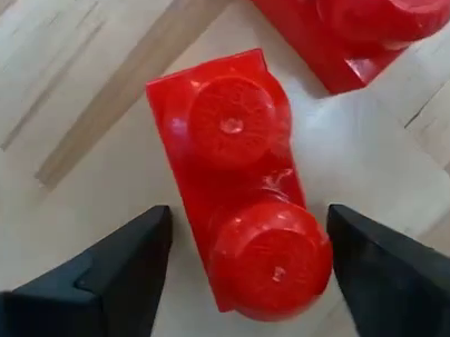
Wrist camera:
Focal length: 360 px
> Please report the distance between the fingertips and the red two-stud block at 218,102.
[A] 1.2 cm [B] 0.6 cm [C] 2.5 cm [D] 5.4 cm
D
